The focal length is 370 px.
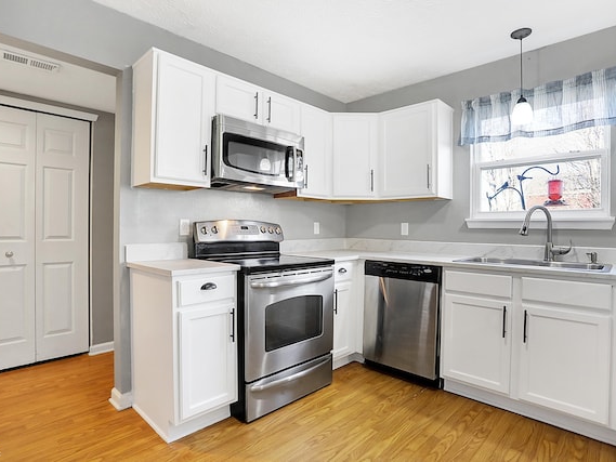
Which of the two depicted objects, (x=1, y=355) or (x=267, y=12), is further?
(x=1, y=355)

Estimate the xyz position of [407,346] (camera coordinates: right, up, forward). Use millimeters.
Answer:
(717, -833, 2668)

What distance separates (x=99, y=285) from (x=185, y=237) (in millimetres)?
1469

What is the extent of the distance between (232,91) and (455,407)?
98.7 inches

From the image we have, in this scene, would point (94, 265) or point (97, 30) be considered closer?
point (97, 30)

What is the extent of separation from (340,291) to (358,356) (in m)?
0.67

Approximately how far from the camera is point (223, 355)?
2.09 metres

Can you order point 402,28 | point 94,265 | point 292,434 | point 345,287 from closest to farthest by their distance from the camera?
1. point 292,434
2. point 402,28
3. point 345,287
4. point 94,265

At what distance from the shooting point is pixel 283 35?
255 centimetres

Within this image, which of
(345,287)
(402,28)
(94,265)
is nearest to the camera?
(402,28)

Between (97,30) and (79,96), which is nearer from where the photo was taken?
(97,30)

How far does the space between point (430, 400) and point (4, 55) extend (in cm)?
352

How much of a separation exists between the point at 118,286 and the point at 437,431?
2052 mm

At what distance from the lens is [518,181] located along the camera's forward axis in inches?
111

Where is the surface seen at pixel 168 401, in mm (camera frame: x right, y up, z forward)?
(-733, -899, 1969)

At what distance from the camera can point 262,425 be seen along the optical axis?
2.13m

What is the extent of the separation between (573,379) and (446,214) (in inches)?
58.9

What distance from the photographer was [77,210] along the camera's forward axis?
10.9ft

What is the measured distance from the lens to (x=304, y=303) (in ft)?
8.17

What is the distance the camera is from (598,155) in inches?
95.6

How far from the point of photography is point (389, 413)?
2252mm

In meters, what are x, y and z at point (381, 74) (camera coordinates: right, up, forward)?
(0.63, 1.33, 3.16)

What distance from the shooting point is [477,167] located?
2976mm
